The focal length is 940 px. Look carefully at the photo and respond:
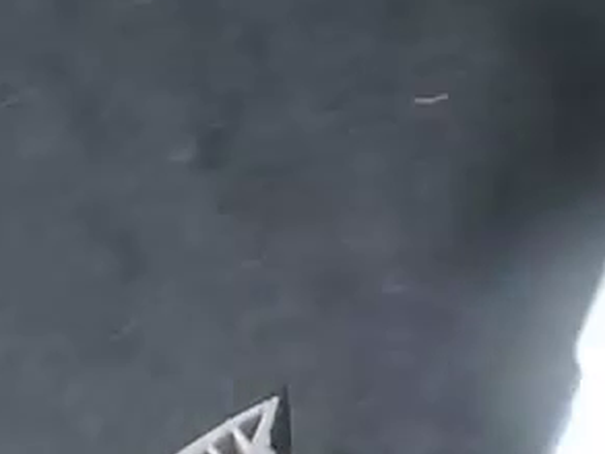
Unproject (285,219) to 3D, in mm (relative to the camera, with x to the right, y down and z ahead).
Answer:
(-3, -1, 173)

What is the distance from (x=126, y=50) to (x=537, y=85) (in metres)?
0.08

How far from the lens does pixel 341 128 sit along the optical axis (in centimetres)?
16.2

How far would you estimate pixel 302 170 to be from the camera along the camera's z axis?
0.17 meters

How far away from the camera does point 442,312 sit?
0.16 m

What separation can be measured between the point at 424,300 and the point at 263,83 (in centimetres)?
4.7

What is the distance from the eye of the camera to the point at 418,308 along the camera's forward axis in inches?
6.41

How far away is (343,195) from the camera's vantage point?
165 millimetres

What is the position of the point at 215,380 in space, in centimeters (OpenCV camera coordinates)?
(-1.8, 3.2, 19.2)

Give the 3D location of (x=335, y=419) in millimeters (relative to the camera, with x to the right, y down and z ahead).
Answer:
(6, 37, 179)

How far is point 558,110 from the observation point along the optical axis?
0.462 ft

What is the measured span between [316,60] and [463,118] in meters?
0.03

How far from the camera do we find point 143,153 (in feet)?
0.61

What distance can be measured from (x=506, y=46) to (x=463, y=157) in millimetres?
19

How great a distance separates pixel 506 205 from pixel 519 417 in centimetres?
3.8

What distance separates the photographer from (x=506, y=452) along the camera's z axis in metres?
0.16

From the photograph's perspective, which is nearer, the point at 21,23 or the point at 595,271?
the point at 595,271

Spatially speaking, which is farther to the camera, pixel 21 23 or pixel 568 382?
pixel 21 23

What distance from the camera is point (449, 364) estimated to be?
0.16 m

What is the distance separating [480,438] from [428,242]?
37mm
